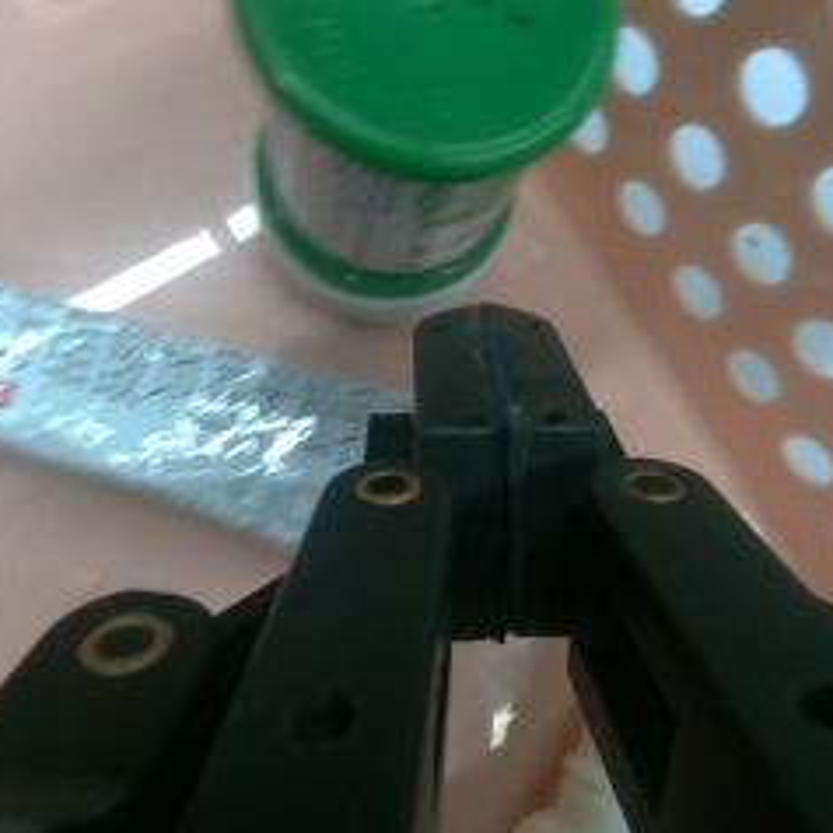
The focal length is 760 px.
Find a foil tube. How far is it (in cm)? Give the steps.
Position in the image: (26, 376)
Opposite edges: (11, 449), (53, 301)
Span in the image = √((53 - 11)² + (449 - 301)²) = 154 px
Physical span ≈ 2.0 cm
Depth = focal length × physical span / span in the image = 760 × 2.0 / 154 = 9.9 cm
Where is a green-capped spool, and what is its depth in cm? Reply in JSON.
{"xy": [414, 141], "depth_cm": 7.3}
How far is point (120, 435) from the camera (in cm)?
10.1
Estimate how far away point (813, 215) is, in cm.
8.8
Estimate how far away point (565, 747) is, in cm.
12.0
